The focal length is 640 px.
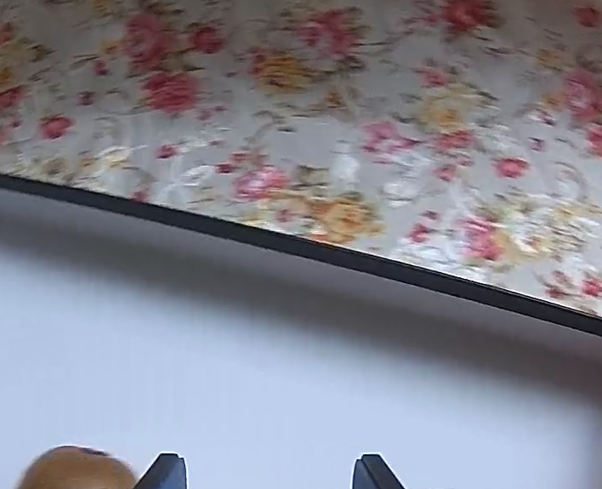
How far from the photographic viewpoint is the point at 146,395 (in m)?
0.25

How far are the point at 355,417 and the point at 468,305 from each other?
0.06 metres

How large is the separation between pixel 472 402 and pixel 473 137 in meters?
0.14

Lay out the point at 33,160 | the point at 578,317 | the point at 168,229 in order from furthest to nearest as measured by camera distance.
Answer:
the point at 33,160
the point at 168,229
the point at 578,317

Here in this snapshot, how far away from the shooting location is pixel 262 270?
269mm

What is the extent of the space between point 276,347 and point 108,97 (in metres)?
0.17

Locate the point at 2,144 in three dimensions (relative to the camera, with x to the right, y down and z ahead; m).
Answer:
(-0.164, -0.059, 0.322)

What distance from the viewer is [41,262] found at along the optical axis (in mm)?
283

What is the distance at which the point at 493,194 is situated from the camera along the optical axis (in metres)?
0.31

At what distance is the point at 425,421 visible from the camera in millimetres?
245

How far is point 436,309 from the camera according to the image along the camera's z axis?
25.4cm

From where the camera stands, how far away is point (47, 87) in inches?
12.51

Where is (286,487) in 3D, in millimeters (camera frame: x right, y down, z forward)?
(-5, 94, 233)

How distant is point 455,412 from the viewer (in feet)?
0.81

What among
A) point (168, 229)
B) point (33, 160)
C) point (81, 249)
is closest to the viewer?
point (168, 229)

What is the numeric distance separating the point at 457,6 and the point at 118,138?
192mm

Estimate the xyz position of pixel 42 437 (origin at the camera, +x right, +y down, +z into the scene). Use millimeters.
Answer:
(-110, 80, 244)

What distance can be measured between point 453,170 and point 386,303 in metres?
0.09

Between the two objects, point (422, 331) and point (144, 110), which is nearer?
point (422, 331)

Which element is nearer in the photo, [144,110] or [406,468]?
[406,468]

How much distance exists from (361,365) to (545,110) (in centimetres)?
17.9

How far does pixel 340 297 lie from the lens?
0.27 metres

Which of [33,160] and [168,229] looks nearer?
[168,229]
